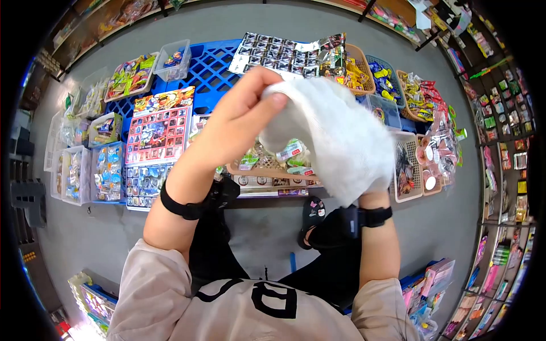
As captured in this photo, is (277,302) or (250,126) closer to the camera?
(250,126)

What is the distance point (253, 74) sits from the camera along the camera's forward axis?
5.65 inches

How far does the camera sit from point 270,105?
0.155 meters

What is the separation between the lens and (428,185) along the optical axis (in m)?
0.654

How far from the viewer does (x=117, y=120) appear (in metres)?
0.554

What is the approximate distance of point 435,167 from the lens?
25.70 inches

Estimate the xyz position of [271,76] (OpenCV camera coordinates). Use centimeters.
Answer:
(-0.3, -9.8, 15.0)

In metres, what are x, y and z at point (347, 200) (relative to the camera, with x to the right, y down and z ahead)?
(0.102, 0.034, 0.226)

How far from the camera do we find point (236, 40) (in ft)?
2.239

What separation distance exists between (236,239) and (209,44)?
0.993 m

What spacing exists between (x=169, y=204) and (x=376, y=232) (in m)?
0.350

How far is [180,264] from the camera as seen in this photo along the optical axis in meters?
0.222

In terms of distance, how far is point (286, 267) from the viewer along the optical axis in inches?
30.96

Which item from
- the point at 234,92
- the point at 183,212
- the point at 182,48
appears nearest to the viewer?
the point at 234,92

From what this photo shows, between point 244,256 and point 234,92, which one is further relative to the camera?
point 244,256

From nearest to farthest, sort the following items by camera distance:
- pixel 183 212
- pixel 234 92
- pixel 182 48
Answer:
pixel 234 92 → pixel 183 212 → pixel 182 48

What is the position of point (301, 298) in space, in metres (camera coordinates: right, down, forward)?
(0.047, 0.206, 0.241)

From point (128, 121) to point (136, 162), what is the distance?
247 millimetres

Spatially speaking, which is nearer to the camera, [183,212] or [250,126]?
[250,126]

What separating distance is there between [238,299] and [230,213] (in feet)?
1.961

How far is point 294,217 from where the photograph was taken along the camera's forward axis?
80.2cm

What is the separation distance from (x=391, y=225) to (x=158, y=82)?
3.397ft

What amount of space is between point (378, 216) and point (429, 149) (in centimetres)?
71.5
